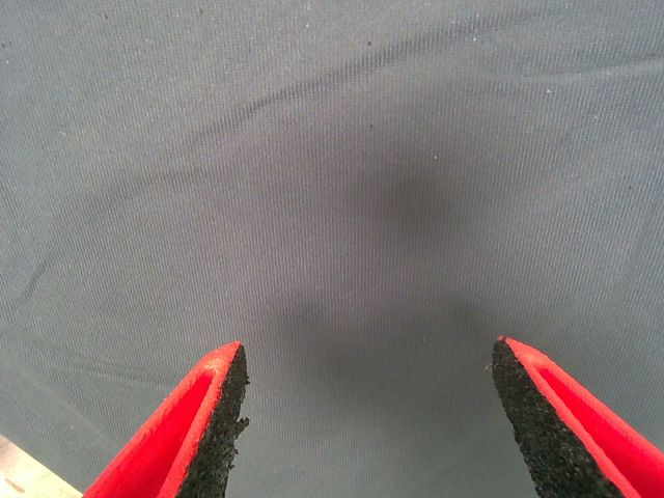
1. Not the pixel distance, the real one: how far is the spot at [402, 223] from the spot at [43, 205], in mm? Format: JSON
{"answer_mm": 131}
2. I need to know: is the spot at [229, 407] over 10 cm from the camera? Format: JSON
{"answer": false}
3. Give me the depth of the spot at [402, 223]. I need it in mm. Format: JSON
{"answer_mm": 138}
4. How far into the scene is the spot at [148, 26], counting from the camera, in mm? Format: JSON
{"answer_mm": 118}
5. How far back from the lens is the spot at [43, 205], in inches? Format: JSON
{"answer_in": 5.7}
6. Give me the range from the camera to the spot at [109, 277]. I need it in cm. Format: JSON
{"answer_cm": 15.6}
